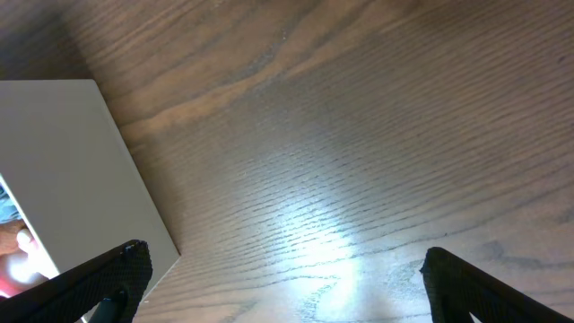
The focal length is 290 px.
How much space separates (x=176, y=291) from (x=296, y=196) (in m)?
0.172

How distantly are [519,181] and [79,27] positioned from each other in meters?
0.372

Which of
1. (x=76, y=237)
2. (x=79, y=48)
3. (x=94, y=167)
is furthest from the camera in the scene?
(x=79, y=48)

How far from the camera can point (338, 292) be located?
267 millimetres

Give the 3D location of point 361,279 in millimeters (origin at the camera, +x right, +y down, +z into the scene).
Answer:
(69, 106, 259)

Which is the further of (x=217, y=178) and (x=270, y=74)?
(x=217, y=178)

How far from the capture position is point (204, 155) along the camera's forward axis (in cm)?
25.5

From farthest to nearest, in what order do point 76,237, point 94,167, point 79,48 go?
1. point 79,48
2. point 94,167
3. point 76,237

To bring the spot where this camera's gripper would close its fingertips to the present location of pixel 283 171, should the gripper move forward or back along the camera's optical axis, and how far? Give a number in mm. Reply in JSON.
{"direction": "forward", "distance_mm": 151}

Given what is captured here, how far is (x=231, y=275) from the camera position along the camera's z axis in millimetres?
285

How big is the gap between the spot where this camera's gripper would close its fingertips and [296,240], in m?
0.170

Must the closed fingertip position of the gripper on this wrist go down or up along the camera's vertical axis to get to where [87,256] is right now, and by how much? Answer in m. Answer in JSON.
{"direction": "down", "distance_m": 0.032}

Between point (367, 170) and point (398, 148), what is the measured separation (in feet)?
0.095

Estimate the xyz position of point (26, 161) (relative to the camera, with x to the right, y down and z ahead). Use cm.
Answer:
(-16.3, 0.1, 18.2)

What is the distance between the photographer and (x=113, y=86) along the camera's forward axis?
0.253 metres

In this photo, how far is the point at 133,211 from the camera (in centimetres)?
25.2

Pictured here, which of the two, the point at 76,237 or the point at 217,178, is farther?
the point at 217,178

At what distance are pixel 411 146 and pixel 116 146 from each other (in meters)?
0.247

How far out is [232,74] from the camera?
0.759 ft

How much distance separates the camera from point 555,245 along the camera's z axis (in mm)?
220

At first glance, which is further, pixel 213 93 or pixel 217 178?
pixel 217 178

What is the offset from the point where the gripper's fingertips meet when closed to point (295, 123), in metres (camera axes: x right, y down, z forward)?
(0.009, -0.064, 0.138)

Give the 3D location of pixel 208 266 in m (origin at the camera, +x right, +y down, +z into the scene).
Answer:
(-0.075, 0.105, 0.287)

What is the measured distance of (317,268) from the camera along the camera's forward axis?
0.867 ft

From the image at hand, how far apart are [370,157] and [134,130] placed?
208 millimetres

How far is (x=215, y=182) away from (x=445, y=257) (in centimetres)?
20.7

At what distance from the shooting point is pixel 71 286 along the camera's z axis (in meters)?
0.066
